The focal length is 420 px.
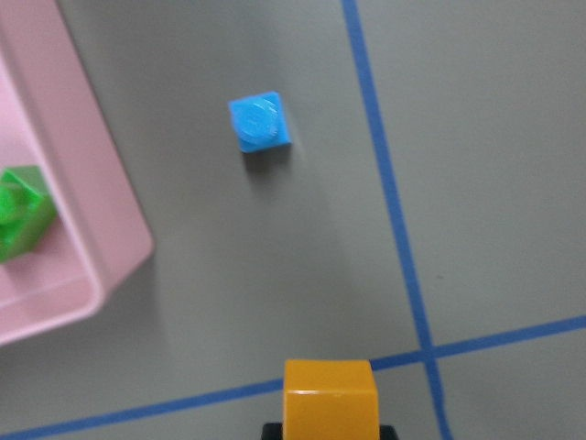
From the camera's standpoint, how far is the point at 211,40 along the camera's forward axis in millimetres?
298

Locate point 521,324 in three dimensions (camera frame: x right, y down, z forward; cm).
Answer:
(16.8, 7.9, 31.3)

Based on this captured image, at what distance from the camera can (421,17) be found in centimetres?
28.6

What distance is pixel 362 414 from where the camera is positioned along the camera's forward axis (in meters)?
0.129

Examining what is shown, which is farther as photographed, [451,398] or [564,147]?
[451,398]

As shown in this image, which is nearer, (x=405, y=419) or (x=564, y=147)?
(x=564, y=147)

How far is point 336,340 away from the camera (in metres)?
0.324

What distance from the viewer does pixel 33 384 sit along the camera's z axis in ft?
1.138

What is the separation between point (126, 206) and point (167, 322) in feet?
0.318

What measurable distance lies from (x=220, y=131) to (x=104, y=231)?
0.107 m

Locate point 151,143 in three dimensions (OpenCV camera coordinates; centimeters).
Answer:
(-10.5, -5.5, 31.1)

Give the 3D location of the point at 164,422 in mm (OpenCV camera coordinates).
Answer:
(-105, 165, 343)

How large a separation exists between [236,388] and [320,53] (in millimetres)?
259

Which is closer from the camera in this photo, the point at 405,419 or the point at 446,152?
the point at 446,152

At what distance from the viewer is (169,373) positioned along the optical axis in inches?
13.25

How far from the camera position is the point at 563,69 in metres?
0.285

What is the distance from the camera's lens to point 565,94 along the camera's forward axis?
0.287 m

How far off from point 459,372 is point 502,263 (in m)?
0.089

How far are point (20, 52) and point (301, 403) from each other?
228 millimetres

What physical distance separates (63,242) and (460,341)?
31.1 cm

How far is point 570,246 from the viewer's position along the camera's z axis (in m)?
0.302
